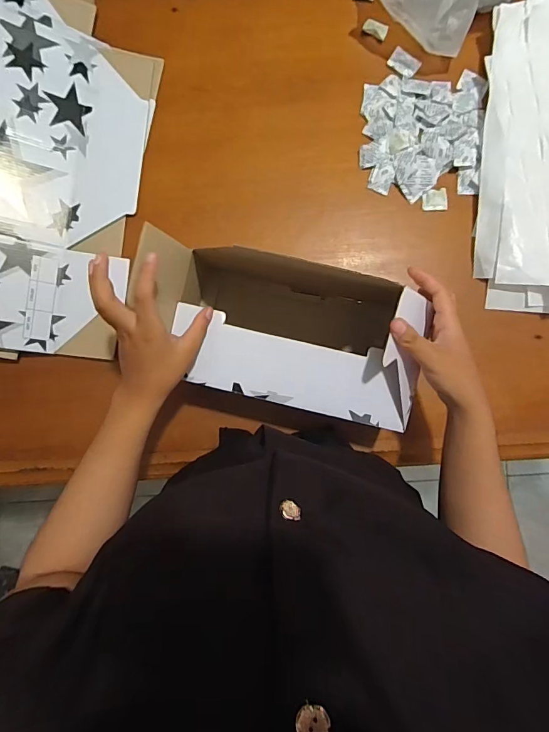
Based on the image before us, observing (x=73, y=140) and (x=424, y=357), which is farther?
(x=73, y=140)

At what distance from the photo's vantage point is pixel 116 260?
16.31 inches

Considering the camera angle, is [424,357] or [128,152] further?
[128,152]

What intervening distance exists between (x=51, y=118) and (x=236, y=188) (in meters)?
0.26

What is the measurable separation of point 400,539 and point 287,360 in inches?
9.64

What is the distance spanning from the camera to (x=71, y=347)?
581mm

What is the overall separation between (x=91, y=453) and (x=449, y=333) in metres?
0.36

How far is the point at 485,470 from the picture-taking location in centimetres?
39.8

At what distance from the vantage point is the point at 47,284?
1.845 feet

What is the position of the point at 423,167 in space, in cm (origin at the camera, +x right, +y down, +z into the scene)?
(19.8, -26.3, 55.6)

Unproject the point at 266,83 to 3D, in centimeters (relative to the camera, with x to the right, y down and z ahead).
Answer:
(-1.2, -39.6, 59.0)

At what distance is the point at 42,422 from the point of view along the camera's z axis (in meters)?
0.58

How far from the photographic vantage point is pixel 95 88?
1.875 ft

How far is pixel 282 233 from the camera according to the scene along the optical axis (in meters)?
0.59

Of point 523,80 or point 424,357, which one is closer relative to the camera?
point 424,357

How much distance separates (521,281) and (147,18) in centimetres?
62.5

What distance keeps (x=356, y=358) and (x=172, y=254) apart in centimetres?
22.6

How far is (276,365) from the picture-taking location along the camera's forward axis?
46.6cm

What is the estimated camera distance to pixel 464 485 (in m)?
0.41

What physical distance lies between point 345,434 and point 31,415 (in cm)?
43.5

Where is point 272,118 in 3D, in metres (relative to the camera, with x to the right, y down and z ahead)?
(-0.002, -0.348, 0.591)
